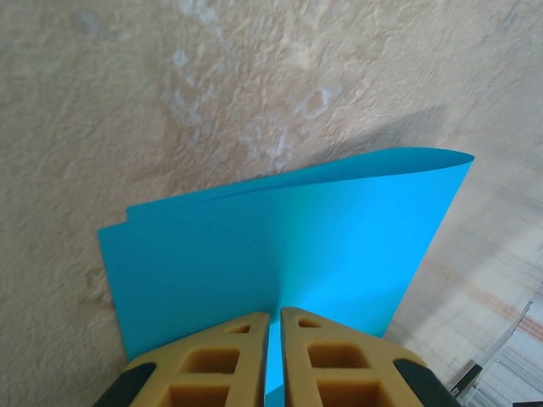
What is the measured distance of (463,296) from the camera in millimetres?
239

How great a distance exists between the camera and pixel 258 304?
0.278ft

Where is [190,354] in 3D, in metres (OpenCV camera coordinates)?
(-0.016, 0.032, 0.069)

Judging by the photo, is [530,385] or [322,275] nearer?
[322,275]

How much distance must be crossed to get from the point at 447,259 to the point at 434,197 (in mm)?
86

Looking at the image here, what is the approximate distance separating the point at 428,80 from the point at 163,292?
0.279ft

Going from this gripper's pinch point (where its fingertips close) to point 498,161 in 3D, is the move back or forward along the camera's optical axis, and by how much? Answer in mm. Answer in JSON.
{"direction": "forward", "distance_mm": 58}

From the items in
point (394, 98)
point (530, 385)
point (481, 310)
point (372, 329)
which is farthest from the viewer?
point (530, 385)

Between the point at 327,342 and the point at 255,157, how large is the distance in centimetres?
4.2

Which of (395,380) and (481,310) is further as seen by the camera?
(481,310)

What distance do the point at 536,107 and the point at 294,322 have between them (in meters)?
0.154

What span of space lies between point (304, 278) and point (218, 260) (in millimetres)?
30

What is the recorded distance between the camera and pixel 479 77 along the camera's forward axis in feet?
0.345

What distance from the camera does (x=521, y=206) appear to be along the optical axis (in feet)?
0.724

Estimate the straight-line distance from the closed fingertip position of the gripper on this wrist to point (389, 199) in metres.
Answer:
0.048

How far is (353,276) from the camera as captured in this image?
0.106 meters

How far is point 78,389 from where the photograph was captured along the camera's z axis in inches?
2.55

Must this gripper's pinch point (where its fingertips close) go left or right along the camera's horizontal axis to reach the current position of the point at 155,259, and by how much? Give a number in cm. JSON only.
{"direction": "left", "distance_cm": 2.2}

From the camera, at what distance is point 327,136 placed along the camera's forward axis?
7.5 centimetres

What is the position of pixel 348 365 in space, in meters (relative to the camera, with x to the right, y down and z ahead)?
(0.018, 0.036, 0.072)

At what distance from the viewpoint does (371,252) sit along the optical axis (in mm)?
104

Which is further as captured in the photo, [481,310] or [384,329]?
[481,310]

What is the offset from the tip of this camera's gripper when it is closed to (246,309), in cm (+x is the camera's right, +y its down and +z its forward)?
(-0.6, -0.7, -1.1)

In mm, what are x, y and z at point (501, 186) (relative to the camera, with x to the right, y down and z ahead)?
(122, -8, 172)

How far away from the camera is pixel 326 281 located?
98 mm

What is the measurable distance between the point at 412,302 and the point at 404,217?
0.289ft

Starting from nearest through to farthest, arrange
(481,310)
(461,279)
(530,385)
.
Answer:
(461,279)
(481,310)
(530,385)
